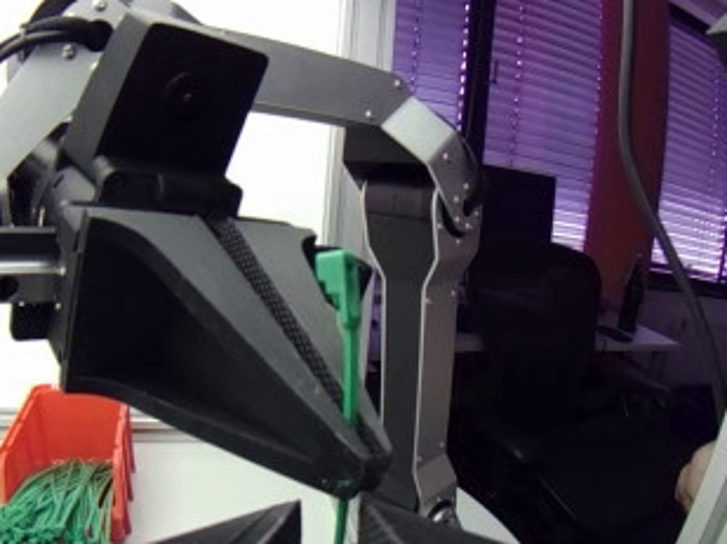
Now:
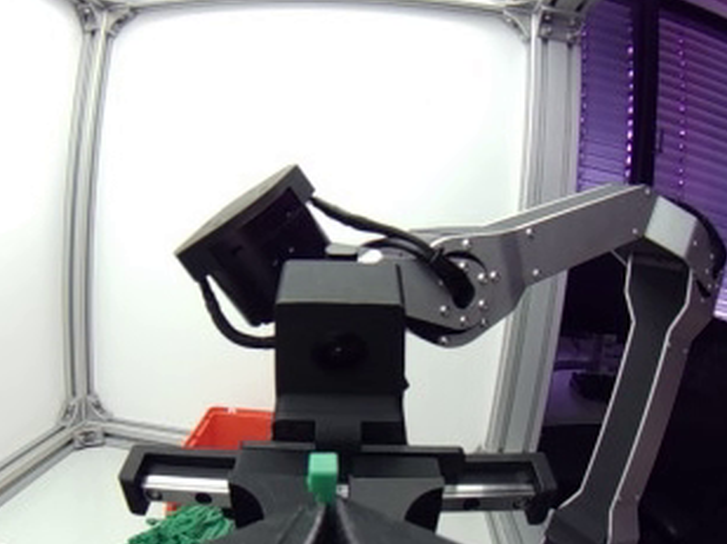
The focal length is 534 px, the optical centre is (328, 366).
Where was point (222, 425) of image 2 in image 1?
[47, 403]
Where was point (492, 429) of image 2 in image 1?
hidden
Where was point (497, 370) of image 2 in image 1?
hidden
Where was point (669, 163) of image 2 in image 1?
[504, 93]
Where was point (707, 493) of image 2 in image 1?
[554, 412]
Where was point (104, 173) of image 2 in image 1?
out of view
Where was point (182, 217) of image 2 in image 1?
out of view
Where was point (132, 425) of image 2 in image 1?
out of view
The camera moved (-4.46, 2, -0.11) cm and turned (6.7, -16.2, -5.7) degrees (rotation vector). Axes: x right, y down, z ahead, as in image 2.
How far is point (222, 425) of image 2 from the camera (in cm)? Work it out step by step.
Same point in image 1: (47, 403)
Lens distortion: too large to triangulate
Depth ≈ 72.8 cm
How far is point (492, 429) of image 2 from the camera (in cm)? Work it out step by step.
Same point in image 1: hidden, so can't triangulate
Depth ≈ 78.8 cm
